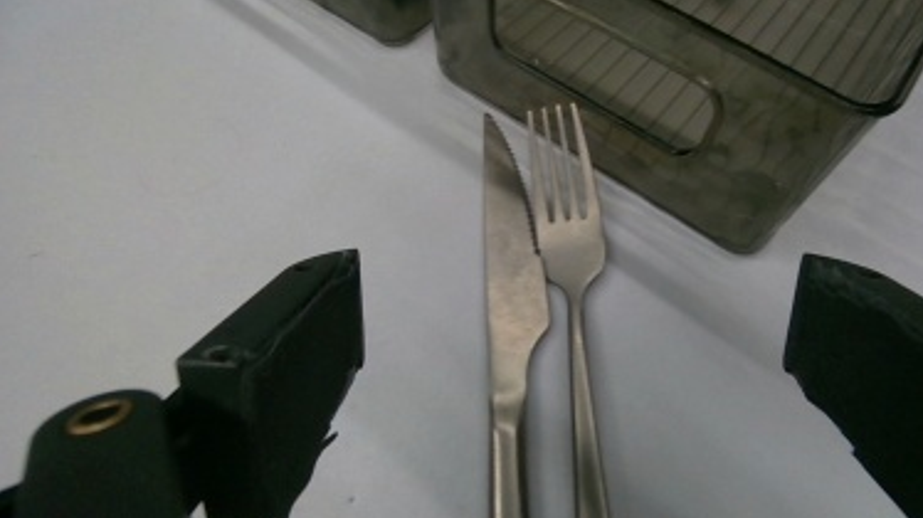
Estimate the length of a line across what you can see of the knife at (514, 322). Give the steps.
Actual size ~ 1.9 cm
Edge pixels: (488, 323), (548, 321)
Size in pixels = sqrt((548 - 488)**2 + (323 - 321)**2) = 60 px
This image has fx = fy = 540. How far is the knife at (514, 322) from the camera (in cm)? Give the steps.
Distance from the camera = focal length * actual size / size in pixels = 540 * 1.9 / 60 = 17.1 cm
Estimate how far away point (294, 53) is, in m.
0.238
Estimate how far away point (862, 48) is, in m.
0.246
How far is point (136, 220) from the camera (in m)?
0.194
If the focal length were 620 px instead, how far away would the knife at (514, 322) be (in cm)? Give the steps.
Distance from the camera = focal length * actual size / size in pixels = 620 * 1.9 / 60 = 19.6 cm
